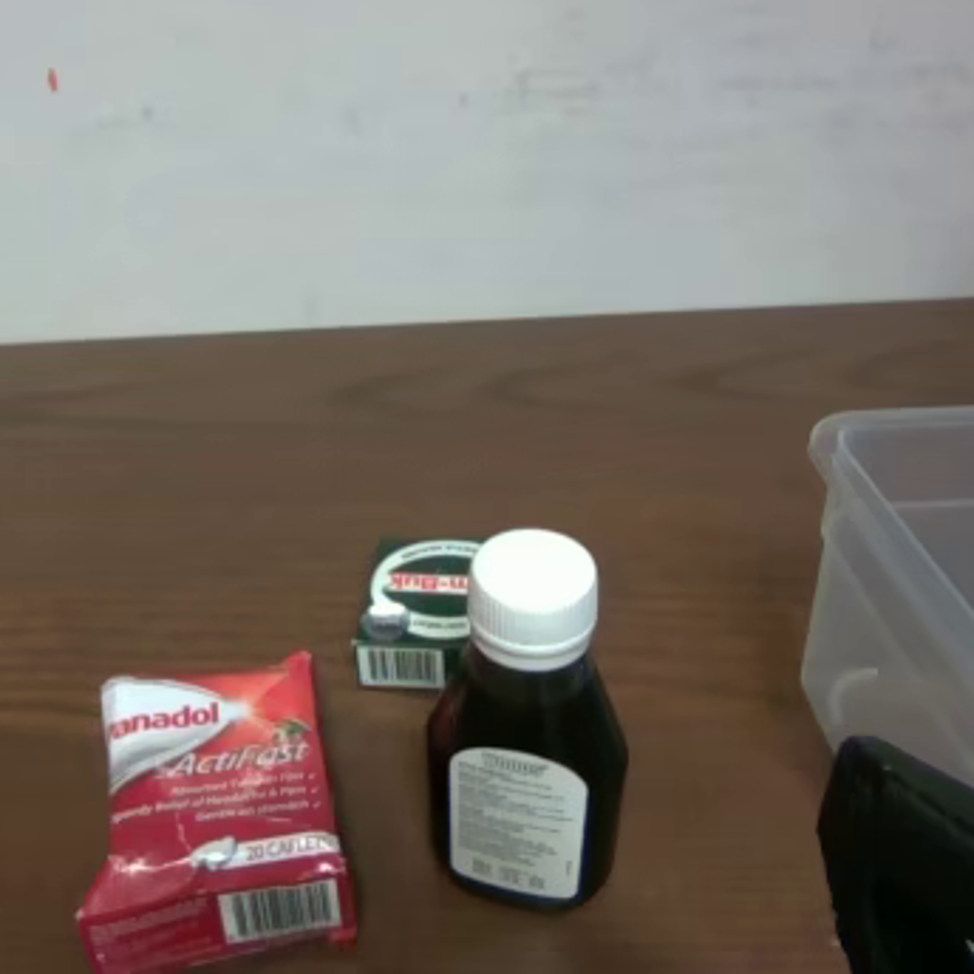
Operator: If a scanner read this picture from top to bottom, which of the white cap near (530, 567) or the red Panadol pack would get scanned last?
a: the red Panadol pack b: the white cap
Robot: a
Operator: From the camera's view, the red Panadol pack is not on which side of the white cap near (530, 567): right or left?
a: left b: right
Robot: b
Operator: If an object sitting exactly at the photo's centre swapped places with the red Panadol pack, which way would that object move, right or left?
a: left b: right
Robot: a
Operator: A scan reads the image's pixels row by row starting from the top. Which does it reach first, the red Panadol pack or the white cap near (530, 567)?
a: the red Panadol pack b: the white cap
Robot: b
